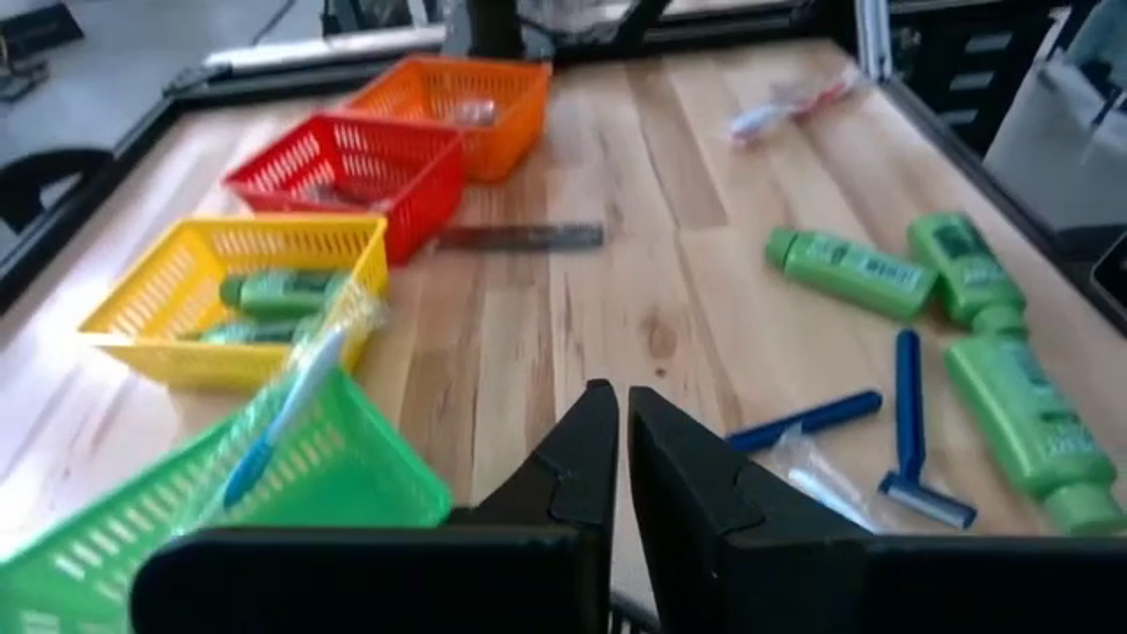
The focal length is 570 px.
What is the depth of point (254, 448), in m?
0.261
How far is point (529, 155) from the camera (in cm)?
51.8
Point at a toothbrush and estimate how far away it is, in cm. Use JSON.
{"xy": [249, 472], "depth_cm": 26.1}
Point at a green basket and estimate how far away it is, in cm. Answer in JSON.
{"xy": [346, 478], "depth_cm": 30.0}
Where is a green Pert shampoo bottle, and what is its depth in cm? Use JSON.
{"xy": [983, 300], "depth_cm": 31.6}
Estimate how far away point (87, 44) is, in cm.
359.4
